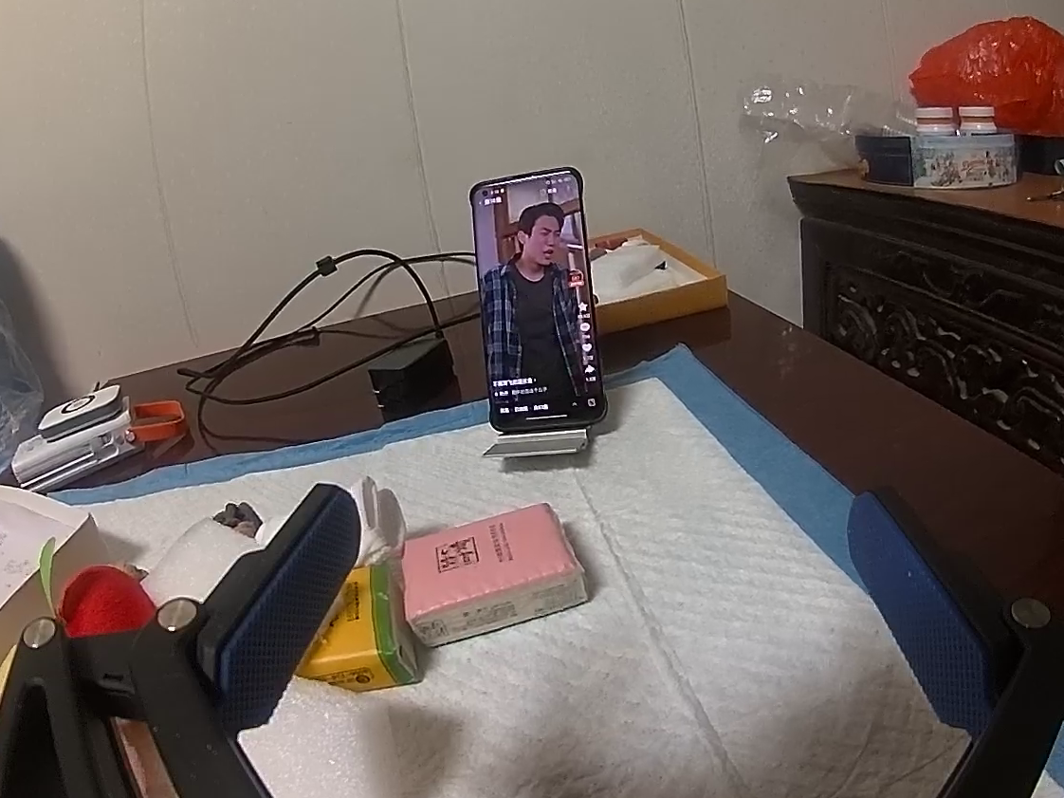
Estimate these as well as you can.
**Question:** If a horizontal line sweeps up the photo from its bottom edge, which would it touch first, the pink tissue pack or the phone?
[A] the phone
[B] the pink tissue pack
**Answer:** B

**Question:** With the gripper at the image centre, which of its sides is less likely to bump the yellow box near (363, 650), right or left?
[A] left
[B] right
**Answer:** B

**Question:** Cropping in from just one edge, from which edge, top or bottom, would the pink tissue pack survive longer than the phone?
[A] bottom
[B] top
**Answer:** B

